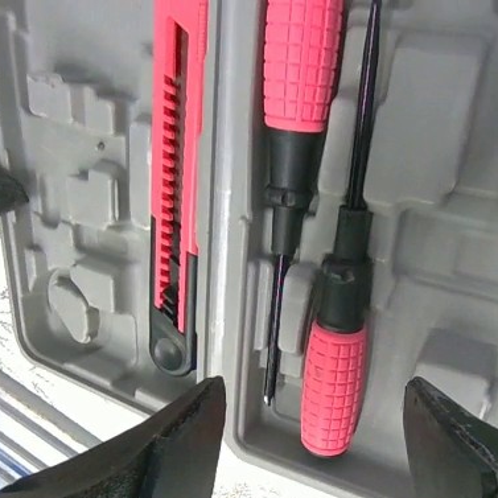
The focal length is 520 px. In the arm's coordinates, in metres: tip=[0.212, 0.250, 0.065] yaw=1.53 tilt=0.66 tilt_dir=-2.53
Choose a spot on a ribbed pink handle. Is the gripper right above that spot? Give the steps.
Ribbed pink handle: at (303, 27)
Spot straight below the gripper: (363, 337)
Error right in the picture ≈ -0.018 m
Error up in the picture ≈ 0.098 m
Picture right, in the arm's axes = (cos(yaw), sin(yaw)) = (cos(1.53), sin(1.53)) = (0.041, 0.999)
Picture up, in the arm's axes = (-sin(yaw), cos(yaw)) = (-0.999, 0.041)
Move = error right * picture right + error up * picture up = -0.018 * (0.041, 0.999) + 0.098 * (-0.999, 0.041) = (-0.099, -0.014) m
Target = tip + move = (0.212, 0.250) + (-0.099, -0.014) = (0.113, 0.236) m
Length of the move = sqrt((-0.099)^2 + (-0.014)^2) = 0.100 m
Lined up (within 0.02 m)? 0.100 >= 0.02, so no
